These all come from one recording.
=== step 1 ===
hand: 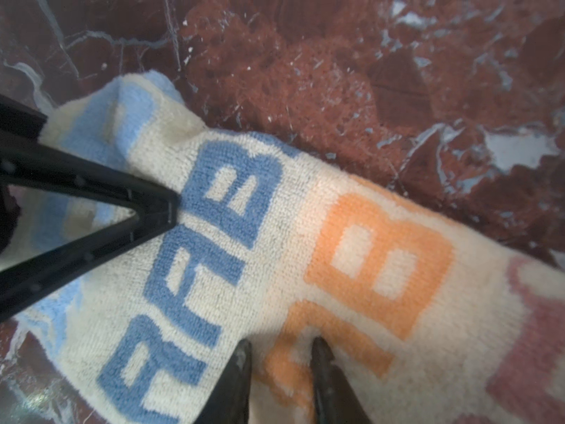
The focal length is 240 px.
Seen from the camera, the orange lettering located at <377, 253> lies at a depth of 8.0 cm.
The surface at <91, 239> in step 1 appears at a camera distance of 8.1 cm.
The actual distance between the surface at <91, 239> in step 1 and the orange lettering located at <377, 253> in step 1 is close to 9.8 cm.
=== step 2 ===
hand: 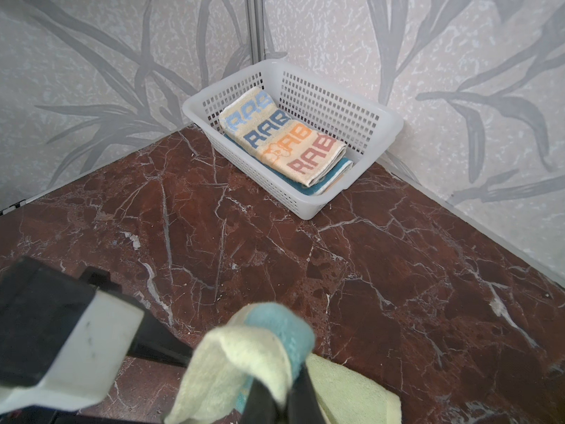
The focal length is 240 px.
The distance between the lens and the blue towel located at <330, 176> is 46.6 cm.
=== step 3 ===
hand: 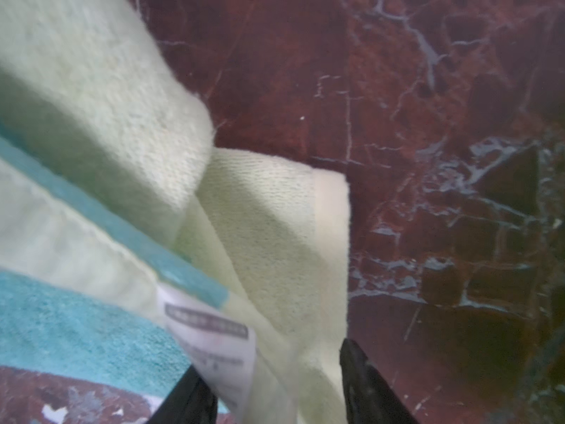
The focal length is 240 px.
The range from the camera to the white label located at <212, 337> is 7.1 cm.
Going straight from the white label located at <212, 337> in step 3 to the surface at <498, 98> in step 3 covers 18.8 cm.
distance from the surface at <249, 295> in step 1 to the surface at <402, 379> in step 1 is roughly 5.7 cm
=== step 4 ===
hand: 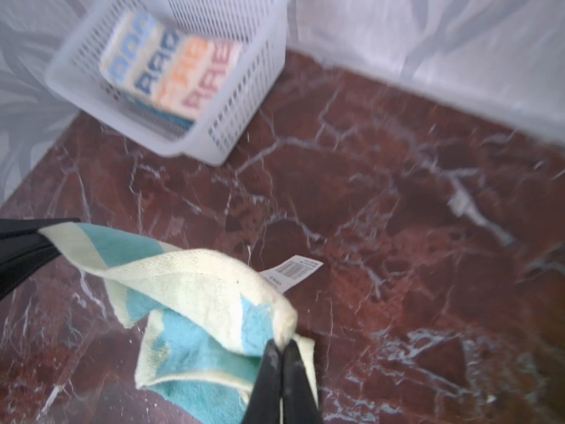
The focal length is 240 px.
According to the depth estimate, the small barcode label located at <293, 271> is 28.3 cm from the camera.
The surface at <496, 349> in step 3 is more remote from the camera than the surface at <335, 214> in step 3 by 3.0 cm.
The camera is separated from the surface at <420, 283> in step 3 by 13.6 cm.
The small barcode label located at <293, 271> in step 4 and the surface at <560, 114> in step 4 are 33.5 cm apart.
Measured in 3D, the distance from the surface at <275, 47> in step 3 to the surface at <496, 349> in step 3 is 20.4 cm.
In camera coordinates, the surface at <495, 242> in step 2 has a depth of 40.7 cm.
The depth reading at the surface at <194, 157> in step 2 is 53.4 cm.
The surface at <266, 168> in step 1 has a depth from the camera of 9.0 cm.
